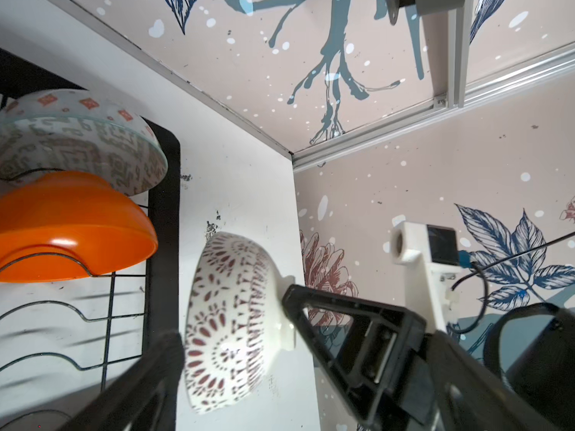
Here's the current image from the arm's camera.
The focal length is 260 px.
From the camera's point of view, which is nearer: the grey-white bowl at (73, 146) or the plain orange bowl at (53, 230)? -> plain orange bowl
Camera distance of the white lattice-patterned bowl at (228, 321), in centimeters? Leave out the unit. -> 14.7
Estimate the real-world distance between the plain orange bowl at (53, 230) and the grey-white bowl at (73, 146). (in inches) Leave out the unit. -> 5.2
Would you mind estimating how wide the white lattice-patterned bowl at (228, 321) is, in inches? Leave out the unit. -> 2.6
